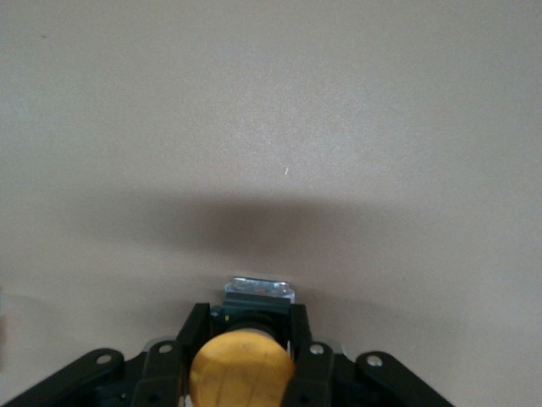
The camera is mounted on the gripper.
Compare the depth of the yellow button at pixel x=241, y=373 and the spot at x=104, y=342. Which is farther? spot at x=104, y=342
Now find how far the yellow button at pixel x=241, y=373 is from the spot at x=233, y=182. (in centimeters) 10.2
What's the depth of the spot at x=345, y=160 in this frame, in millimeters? 181
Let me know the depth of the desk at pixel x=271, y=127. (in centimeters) 18.1
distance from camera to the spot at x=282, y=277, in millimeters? 188
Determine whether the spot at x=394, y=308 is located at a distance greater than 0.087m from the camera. yes
